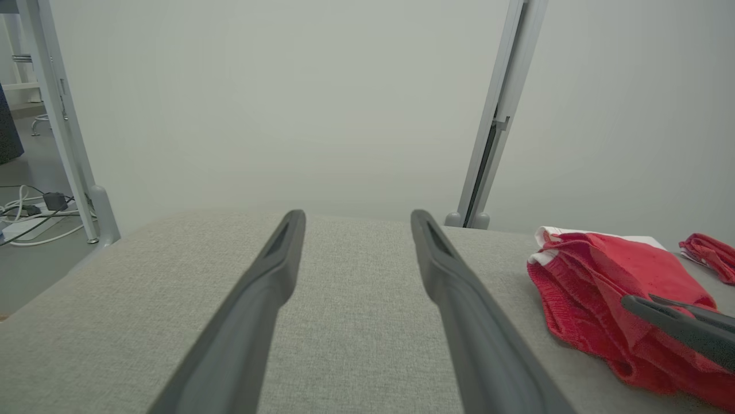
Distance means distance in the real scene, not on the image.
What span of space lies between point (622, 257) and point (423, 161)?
0.524m

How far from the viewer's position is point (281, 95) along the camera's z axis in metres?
0.678

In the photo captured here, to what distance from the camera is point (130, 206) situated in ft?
2.767

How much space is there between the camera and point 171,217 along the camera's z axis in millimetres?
429

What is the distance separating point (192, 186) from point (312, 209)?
14.17 inches

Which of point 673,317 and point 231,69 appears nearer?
point 673,317

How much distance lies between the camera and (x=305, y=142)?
2.386 feet

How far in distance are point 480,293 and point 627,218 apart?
103.8 cm

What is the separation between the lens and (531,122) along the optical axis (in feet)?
2.255

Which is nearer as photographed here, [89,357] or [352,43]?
[89,357]

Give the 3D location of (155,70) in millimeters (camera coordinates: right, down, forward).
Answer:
(-520, -364, 661)

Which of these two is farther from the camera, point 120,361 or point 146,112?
point 146,112

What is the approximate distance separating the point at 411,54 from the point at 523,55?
0.256m

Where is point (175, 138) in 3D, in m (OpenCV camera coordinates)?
(-0.519, -0.215, 0.738)

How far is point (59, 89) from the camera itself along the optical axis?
2.261ft

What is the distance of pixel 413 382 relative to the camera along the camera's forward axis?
20.8cm

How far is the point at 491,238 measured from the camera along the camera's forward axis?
42.6 centimetres
